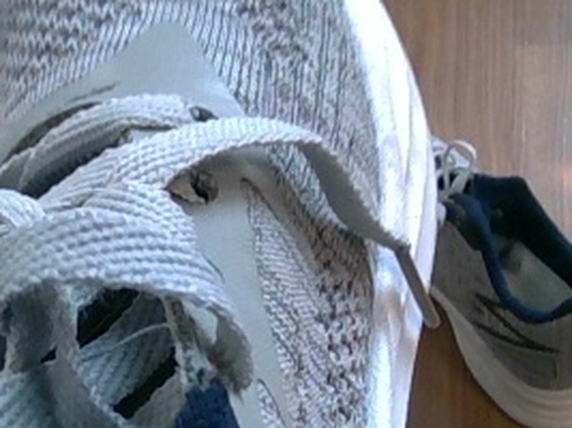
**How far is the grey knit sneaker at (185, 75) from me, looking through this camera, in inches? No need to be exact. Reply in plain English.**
Relative to the camera, the grey knit sneaker at (185, 75) sits at a depth of 6 in.

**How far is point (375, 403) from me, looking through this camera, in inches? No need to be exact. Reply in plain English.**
Relative to the camera, point (375, 403) sits at a depth of 5 in.

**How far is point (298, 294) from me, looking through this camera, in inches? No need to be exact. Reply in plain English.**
Relative to the camera, point (298, 294) sits at a depth of 5 in.

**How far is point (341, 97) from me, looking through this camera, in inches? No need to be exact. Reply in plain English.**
Relative to the camera, point (341, 97) sits at a depth of 6 in.

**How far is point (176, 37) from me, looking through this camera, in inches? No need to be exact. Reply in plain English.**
Relative to the camera, point (176, 37) sits at a depth of 6 in.

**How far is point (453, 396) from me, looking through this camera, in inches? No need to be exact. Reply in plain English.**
Relative to the camera, point (453, 396) sits at a depth of 22 in.

